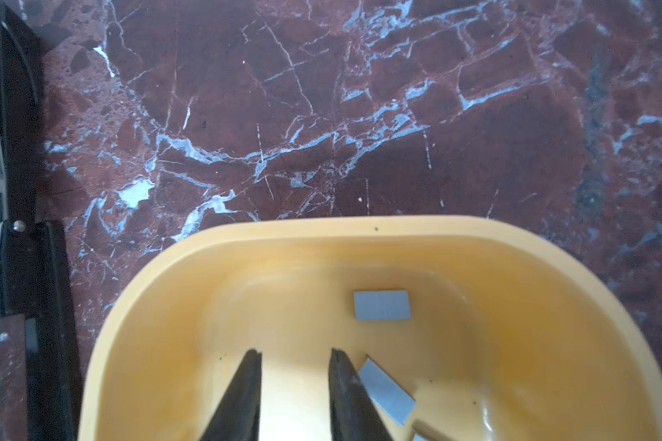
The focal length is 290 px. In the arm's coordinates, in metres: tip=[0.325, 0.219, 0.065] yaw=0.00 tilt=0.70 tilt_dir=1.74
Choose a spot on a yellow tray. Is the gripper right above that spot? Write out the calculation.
Yellow tray: pixel (520, 359)
Where the gripper would land: (302, 330)
Error right in the picture ≈ 0.090 m
Error up in the picture ≈ -0.006 m
Picture right, in the arm's axes = (cos(yaw), sin(yaw)) = (cos(0.00), sin(0.00)) = (1.000, 0.000)
Picture up, in the arm's axes = (-sin(yaw), cos(yaw)) = (0.000, 1.000)
Move = error right × picture right + error up × picture up = 0.090 × (1.000, 0.000) + (-0.006) × (0.000, 1.000) = (0.090, -0.006) m
Target = tip + move = (0.325, 0.219) + (0.090, -0.006) = (0.415, 0.213) m
Length of the move = √(0.090² + (-0.006)²) = 0.090 m
Lined up (within 0.02 m)? 0.090 ≥ 0.02, so no
